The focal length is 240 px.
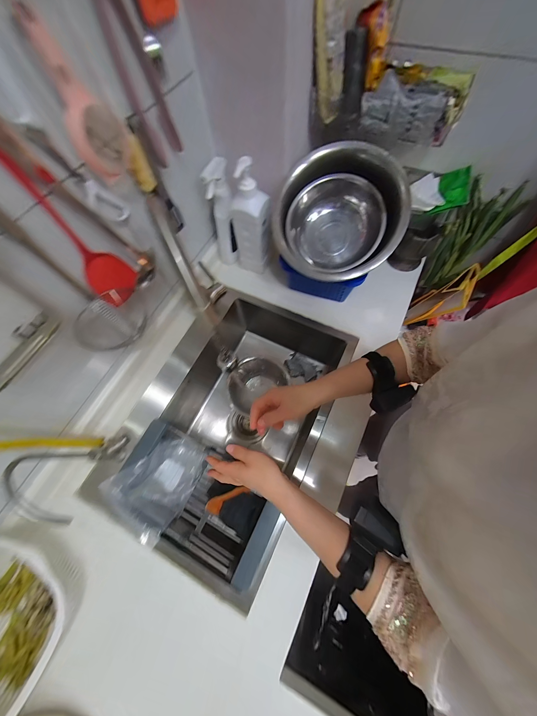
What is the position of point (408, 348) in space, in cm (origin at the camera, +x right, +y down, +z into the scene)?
(22.4, -1.6, 37.7)

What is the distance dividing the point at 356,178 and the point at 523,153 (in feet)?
1.10

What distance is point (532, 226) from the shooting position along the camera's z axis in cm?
54.9

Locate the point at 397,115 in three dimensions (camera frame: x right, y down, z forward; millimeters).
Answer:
(244, -458, 443)

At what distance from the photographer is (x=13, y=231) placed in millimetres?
305

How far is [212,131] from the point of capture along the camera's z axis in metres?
0.53

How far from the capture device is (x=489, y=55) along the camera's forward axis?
15.24 inches

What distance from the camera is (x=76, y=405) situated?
539mm

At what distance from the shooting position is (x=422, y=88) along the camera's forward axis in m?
0.41

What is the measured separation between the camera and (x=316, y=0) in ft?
1.17

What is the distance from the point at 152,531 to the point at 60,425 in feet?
0.97

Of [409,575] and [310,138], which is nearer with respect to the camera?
[409,575]

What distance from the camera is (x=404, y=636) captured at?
0.25 m

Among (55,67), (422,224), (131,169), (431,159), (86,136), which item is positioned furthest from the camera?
(422,224)

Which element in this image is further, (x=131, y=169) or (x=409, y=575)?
(x=131, y=169)

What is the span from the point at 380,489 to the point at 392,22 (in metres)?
0.85

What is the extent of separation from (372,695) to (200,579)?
0.41 meters

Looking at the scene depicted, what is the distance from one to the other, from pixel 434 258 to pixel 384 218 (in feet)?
1.06

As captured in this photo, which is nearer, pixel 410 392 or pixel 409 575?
pixel 409 575

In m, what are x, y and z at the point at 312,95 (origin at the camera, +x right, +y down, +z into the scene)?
(0.089, -0.527, 0.471)

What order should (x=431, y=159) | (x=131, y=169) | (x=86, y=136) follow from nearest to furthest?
(x=86, y=136) → (x=131, y=169) → (x=431, y=159)

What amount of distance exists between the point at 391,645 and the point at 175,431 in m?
0.53

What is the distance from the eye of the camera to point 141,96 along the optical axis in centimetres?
37.7
